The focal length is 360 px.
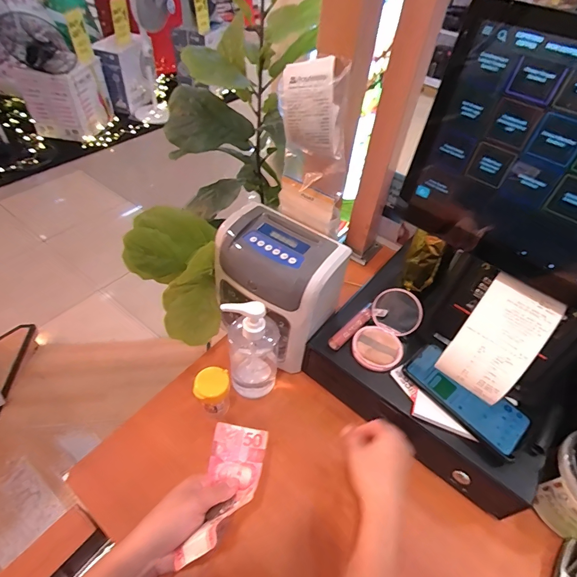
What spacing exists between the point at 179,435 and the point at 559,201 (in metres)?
0.54

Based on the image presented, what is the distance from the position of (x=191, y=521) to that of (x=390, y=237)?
65.5cm

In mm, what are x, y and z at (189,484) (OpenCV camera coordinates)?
(-107, 213, 396)

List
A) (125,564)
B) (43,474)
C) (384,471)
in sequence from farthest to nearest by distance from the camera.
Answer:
(43,474) > (384,471) > (125,564)

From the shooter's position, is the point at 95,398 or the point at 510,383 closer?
the point at 510,383

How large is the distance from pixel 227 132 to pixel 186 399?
0.53m

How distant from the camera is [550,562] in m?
0.45

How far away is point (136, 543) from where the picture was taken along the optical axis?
0.35 meters

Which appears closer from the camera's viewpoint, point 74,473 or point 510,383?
point 510,383

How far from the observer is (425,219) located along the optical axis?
2.671 ft

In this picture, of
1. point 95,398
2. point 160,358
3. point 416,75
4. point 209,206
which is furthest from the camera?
point 160,358

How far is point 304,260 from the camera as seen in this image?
1.630 feet

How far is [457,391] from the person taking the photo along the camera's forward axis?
480 millimetres

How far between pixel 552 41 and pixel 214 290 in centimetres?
47.9

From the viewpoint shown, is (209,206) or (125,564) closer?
(125,564)

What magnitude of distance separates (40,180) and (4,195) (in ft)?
0.73

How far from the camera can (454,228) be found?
2.609 ft

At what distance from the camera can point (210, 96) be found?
728mm

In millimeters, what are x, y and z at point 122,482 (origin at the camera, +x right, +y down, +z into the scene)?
(-220, 258, 485)

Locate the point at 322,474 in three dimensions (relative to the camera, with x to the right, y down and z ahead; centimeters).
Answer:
(4.7, 25.8, 50.5)

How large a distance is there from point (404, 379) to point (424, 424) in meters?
0.06

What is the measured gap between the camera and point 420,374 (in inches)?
19.46

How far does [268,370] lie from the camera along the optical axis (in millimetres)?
555
